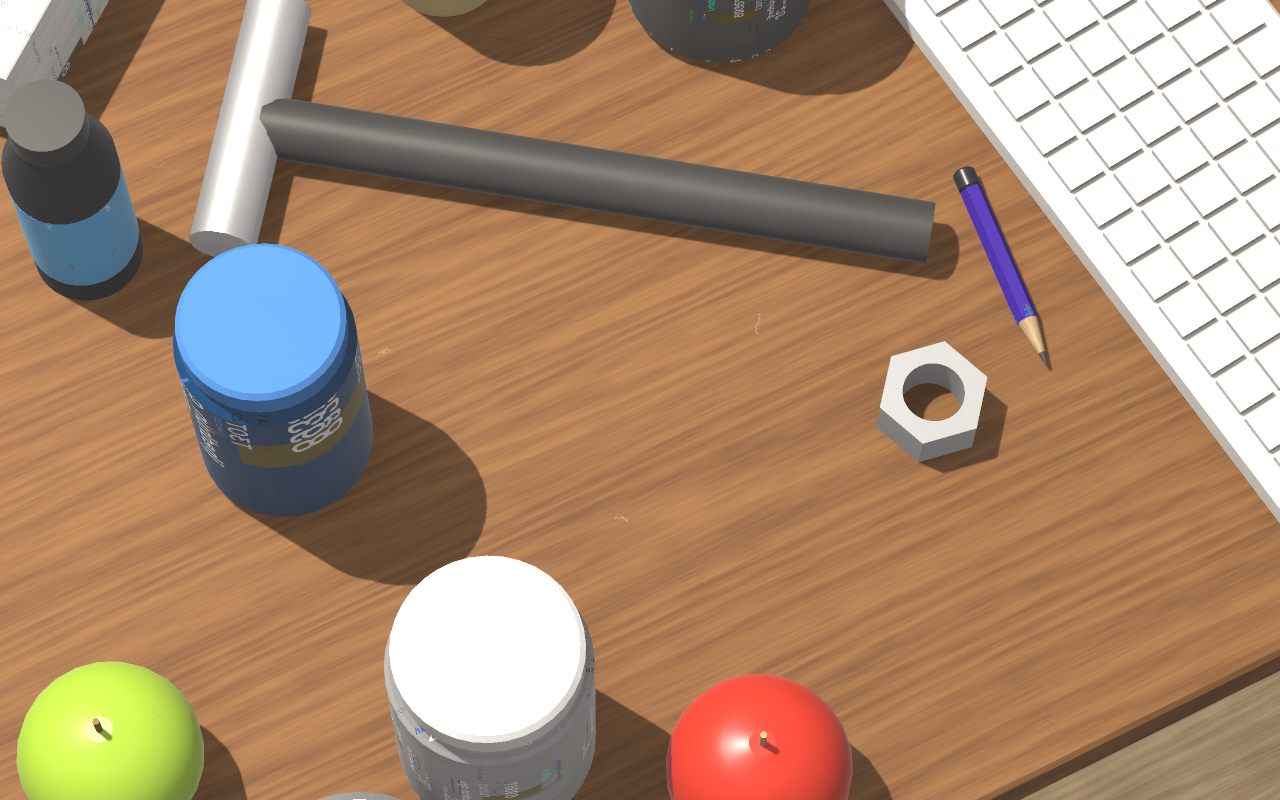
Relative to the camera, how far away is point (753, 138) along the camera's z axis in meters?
1.457

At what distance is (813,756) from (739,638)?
0.299ft

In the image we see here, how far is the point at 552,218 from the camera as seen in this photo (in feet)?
4.733

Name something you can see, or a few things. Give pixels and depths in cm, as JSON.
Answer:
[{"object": "hammer", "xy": [503, 165], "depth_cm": 142.5}]

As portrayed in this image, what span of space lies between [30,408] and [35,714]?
0.153 meters

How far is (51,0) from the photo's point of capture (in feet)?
4.635

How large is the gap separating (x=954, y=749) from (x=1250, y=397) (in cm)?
18.3

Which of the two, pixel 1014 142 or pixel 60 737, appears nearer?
pixel 60 737

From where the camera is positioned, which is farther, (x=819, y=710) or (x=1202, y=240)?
(x=1202, y=240)

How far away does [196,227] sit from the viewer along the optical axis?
141.6 cm

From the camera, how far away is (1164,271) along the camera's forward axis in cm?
141.7

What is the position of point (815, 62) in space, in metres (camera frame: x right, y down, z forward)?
(0.072, -0.139, 1.470)

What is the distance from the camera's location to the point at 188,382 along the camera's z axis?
1.304m

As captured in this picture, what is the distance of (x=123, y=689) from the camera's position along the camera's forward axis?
4.280ft

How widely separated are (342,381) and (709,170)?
201mm

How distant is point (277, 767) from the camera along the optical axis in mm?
1356

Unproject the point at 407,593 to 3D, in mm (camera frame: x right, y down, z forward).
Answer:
(-90, 75, 1382)
